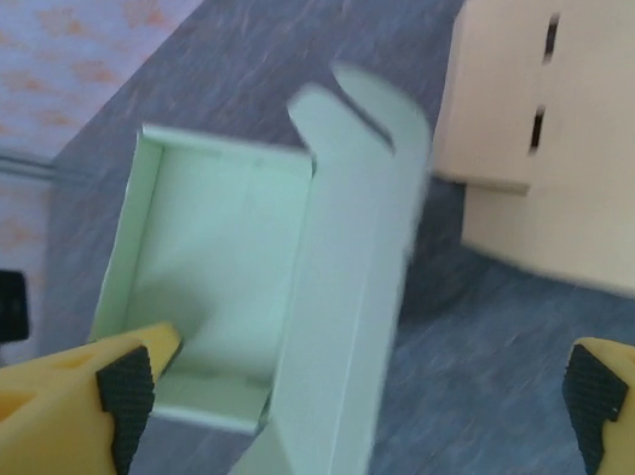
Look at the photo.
**Which side edge, left or right, could the tan cardboard blank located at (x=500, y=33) reach with the shorter sideways trip?**
right

**Measured horizontally, which side edge of the photo is a shorter distance from the tan cardboard blank: left or right?**
right

